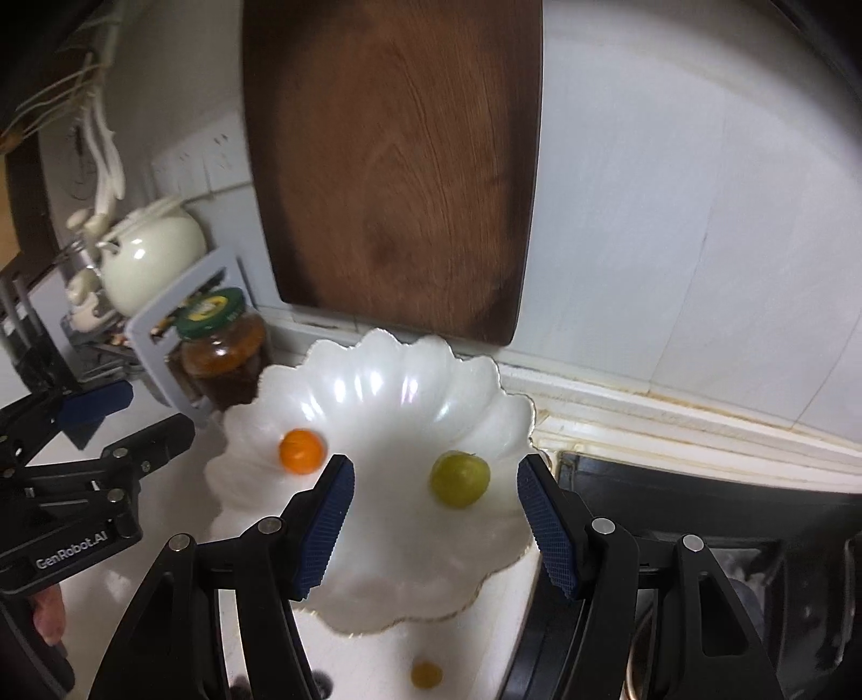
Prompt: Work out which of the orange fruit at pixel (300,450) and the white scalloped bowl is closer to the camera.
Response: orange fruit

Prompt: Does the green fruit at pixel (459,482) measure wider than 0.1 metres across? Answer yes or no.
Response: no

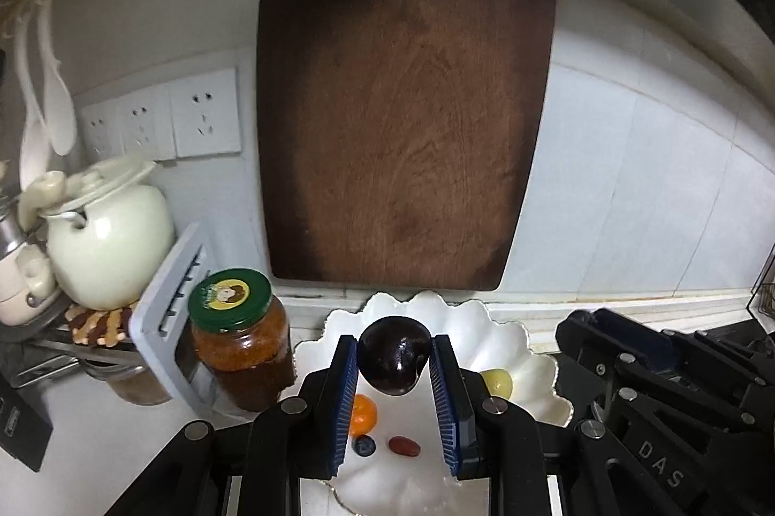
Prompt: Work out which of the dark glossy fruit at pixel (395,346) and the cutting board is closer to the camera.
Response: dark glossy fruit

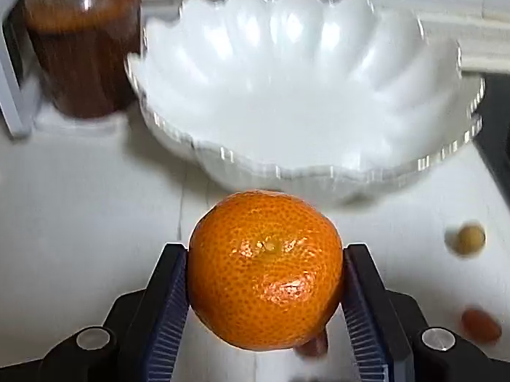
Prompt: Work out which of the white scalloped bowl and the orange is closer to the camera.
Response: orange

